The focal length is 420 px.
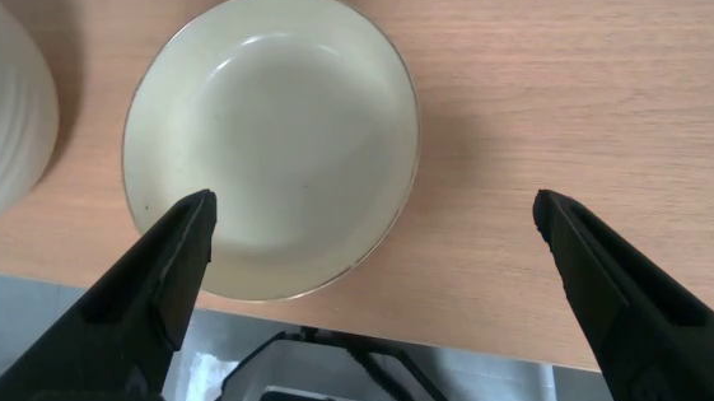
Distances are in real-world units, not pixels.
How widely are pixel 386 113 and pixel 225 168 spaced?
0.293 ft

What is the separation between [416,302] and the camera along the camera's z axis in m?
0.196

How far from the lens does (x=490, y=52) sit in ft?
0.693

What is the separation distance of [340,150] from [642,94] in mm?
142

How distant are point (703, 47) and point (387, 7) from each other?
0.148 m

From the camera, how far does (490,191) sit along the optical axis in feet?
0.652

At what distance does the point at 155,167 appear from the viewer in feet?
0.707

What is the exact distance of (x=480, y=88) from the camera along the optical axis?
209 millimetres

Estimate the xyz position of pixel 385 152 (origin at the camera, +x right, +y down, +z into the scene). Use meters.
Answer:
(0.014, -0.024, 0.208)

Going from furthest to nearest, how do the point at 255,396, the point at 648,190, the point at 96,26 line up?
1. the point at 255,396
2. the point at 96,26
3. the point at 648,190

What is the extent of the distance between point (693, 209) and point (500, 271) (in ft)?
0.273

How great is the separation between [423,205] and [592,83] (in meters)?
0.097

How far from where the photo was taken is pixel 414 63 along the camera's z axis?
219mm

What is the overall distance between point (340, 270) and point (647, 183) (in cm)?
14.1

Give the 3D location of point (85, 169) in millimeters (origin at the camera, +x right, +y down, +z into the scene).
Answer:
(-164, -19, 249)

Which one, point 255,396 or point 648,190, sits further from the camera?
point 255,396

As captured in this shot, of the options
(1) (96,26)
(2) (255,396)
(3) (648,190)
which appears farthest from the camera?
(2) (255,396)

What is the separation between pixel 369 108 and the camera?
0.211m

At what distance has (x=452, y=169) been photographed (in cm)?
20.4

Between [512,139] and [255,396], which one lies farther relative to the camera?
[255,396]

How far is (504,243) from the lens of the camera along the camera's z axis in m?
0.193

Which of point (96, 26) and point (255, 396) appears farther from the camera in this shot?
point (255, 396)

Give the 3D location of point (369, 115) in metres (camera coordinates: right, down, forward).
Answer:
(0.006, -0.043, 0.211)
